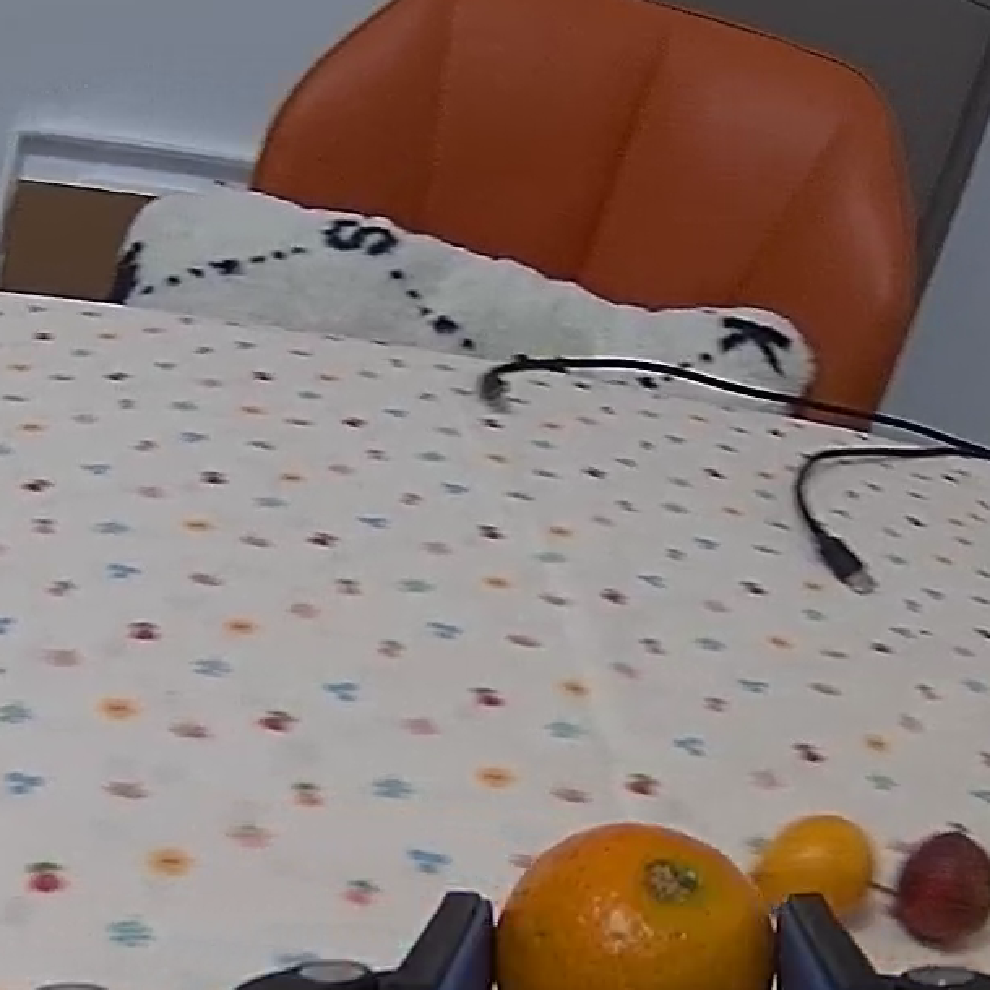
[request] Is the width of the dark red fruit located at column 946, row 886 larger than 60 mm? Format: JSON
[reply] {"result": false}
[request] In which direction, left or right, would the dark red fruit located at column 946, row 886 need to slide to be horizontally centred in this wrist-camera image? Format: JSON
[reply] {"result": "left"}
